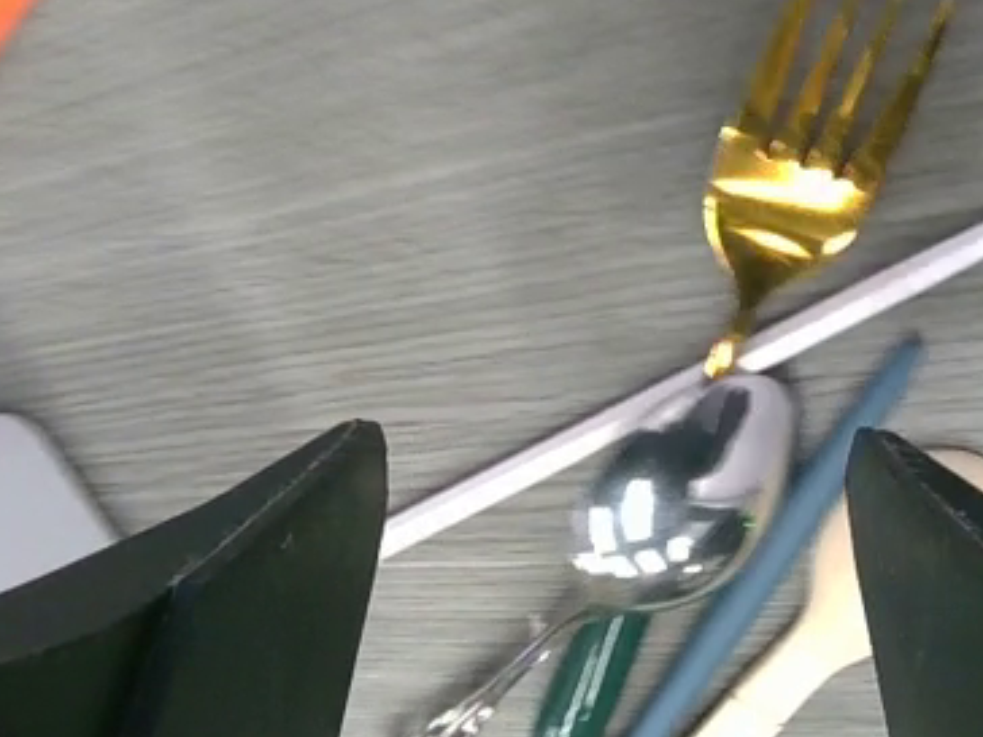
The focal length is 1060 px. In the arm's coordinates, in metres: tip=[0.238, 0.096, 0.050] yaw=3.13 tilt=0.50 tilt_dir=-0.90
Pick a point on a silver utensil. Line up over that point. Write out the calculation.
Silver utensil: pixel (671, 516)
Spot straight below the gripper: (688, 322)
Offset right in the image ≈ 0.002 m
Offset up in the image ≈ -0.029 m
Image right, in the arm's axes = (cos(yaw), sin(yaw)) = (cos(3.13), sin(3.13)) = (-1.000, 0.012)
Image up, in the arm's axes = (-sin(yaw), cos(yaw)) = (-0.012, -1.000)
Move = offset right * image right + offset up * image up = 0.002 * (-1.000, 0.012) + (-0.029) * (-0.012, -1.000) = (-0.002, 0.029) m
Goal = tip + move = (0.238, 0.096) + (-0.002, 0.029) = (0.236, 0.125) m
Length of the move = sqrt((-0.002)^2 + 0.029^2) = 0.029 m
Lined up already (within 0.02 m)? 0.029 >= 0.02, so no
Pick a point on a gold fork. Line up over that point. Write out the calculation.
Gold fork: pixel (792, 193)
Spot straight below the gripper: (688, 322)
Offset right in the image ≈ 0.018 m
Offset up in the image ≈ 0.031 m
Image right, in the arm's axes = (cos(yaw), sin(yaw)) = (cos(3.13), sin(3.13)) = (-1.000, 0.012)
Image up, in the arm's axes = (-sin(yaw), cos(yaw)) = (-0.012, -1.000)
Move = offset right * image right + offset up * image up = 0.018 * (-1.000, 0.012) + 0.031 * (-0.012, -1.000) = (-0.018, -0.031) m
Goal = tip + move = (0.238, 0.096) + (-0.018, -0.031) = (0.220, 0.065) m
Length of the move = sqrt((-0.018)^2 + (-0.031)^2) = 0.036 m
Lined up already (within 0.02 m)? 0.036 >= 0.02, so no
